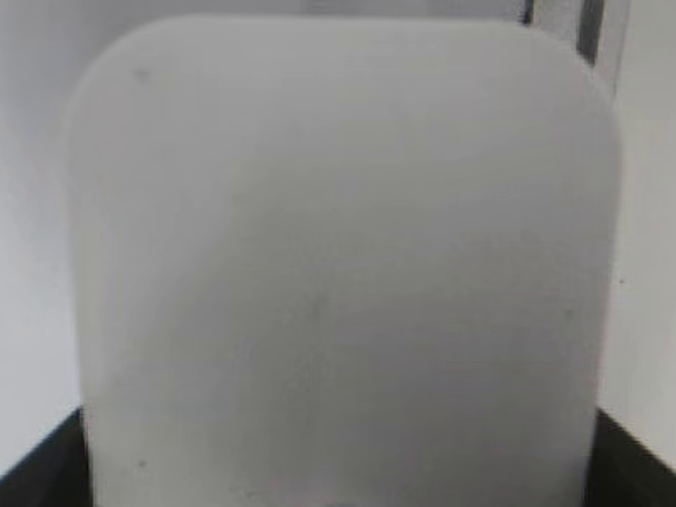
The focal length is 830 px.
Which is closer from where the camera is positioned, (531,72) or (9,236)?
(531,72)

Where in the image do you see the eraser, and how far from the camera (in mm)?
(346, 278), 94 mm

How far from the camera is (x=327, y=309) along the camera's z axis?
0.095 m

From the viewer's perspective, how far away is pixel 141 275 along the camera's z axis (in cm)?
9.5

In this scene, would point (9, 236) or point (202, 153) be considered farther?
point (9, 236)

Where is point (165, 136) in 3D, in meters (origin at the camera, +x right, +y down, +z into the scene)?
(-0.019, -0.013, 0.091)

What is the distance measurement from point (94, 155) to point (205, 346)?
0.025 m

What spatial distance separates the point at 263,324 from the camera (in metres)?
0.095

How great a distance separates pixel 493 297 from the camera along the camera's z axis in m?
0.094

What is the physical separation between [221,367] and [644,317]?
0.406ft

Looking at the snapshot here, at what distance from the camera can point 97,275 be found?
0.313 ft

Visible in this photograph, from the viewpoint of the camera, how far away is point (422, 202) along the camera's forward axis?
92 millimetres

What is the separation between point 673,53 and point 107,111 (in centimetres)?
12.0

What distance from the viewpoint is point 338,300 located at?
0.310ft

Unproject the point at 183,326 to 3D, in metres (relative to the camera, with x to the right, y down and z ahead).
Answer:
(-0.018, 0.008, 0.096)

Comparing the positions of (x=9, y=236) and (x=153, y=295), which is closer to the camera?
(x=153, y=295)

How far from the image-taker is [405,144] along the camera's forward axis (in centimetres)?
9.0

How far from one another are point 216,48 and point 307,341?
34 mm
